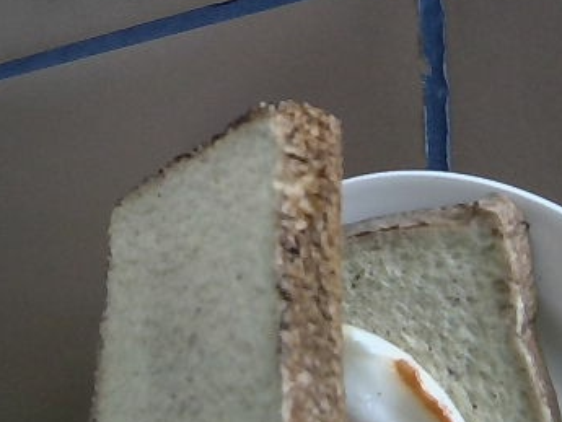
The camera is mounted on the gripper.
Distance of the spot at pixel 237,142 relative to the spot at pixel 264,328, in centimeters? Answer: 3.7 cm
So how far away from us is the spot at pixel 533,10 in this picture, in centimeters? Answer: 26.4 cm
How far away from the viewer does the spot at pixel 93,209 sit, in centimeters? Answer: 36.7 cm
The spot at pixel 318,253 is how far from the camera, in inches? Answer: 5.9 in
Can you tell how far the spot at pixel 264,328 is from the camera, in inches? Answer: 5.7 in
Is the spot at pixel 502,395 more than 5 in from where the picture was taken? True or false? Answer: true
